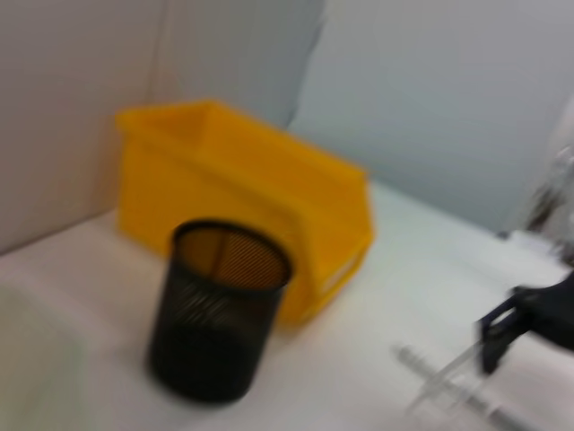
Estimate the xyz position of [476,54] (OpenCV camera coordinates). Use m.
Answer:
(0.292, -0.244, 0.824)

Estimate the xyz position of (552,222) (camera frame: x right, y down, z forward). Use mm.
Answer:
(1153, 20, 2349)

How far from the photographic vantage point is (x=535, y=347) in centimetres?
56.7

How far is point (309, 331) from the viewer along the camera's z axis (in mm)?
476

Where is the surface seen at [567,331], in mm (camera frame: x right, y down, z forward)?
(185, 74, 357)

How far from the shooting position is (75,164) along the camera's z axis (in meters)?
0.47

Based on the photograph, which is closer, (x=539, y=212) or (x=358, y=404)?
(x=358, y=404)

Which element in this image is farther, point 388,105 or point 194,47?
point 388,105

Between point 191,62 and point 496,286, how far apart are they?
0.44m

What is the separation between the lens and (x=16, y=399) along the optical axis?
31.0 cm

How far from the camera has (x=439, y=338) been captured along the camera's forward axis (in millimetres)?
528

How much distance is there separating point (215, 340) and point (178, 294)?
1.50 inches

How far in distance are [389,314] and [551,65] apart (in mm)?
518

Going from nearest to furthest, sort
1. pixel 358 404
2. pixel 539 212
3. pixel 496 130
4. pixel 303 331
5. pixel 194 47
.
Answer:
pixel 358 404 → pixel 303 331 → pixel 194 47 → pixel 496 130 → pixel 539 212

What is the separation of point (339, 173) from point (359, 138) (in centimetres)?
40.1

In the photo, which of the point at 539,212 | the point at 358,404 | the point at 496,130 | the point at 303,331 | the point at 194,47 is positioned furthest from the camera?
the point at 539,212

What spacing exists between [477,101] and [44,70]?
661 millimetres

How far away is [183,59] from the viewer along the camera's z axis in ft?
1.79

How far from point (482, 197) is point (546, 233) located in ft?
5.49

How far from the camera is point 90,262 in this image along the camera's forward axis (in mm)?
468

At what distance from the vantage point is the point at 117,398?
13.97 inches

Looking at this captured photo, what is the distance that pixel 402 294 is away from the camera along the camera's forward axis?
0.58 m
